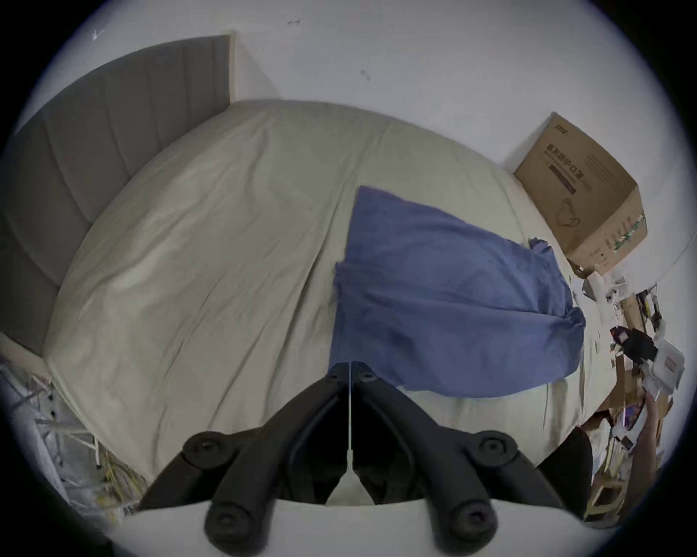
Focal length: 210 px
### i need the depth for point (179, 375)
156 mm

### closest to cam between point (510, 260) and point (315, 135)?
point (510, 260)

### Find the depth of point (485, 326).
257 mm

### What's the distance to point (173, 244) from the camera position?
228 mm

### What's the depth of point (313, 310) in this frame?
228 mm

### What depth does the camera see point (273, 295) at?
225 mm

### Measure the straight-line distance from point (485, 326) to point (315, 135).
575 mm

